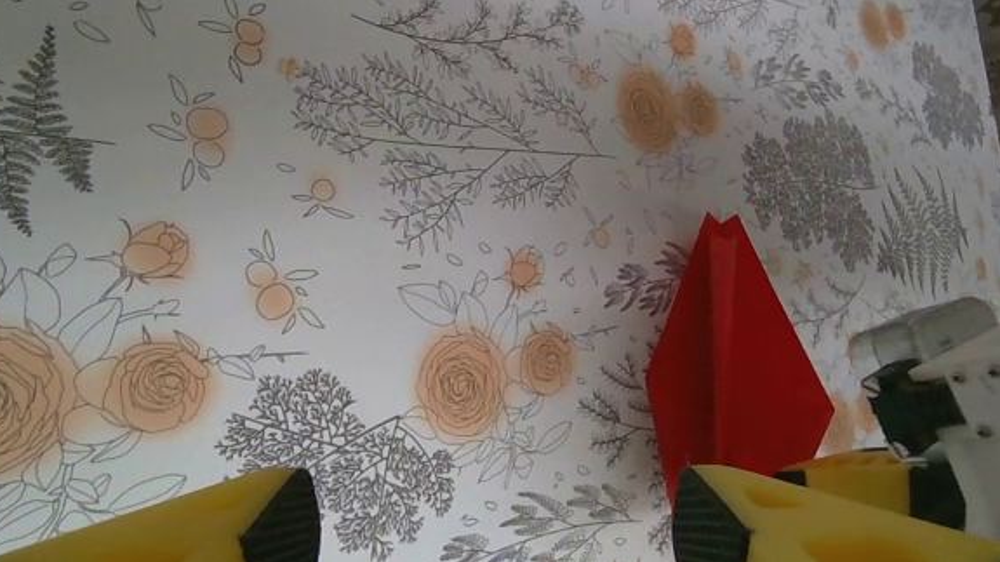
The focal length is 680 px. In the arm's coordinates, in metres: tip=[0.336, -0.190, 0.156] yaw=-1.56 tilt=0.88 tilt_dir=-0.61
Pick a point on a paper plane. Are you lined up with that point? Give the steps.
Paper plane: pixel (734, 371)
Going straight down, the gripper lands at: (227, 450)
Offset right in the image ~ 0.217 m
Offset up in the image ~ 0.026 m
Image right, in the arm's axes = (cos(yaw), sin(yaw)) = (cos(-1.56), sin(-1.56)) = (0.011, -1.000)
Image up, in the arm's axes = (-sin(yaw), cos(yaw)) = (1.000, 0.011)
Move = offset right * image right + offset up * image up = 0.217 * (0.011, -1.000) + 0.026 * (1.000, 0.011) = (0.028, -0.217) m
Target = tip + move = (0.336, -0.190) + (0.028, -0.217) = (0.364, -0.407) m
Distance to move = sqrt(0.028**2 + (-0.217)**2) = 0.219 m
Lined up (within 0.02 m)? 0.219 >= 0.02, so no
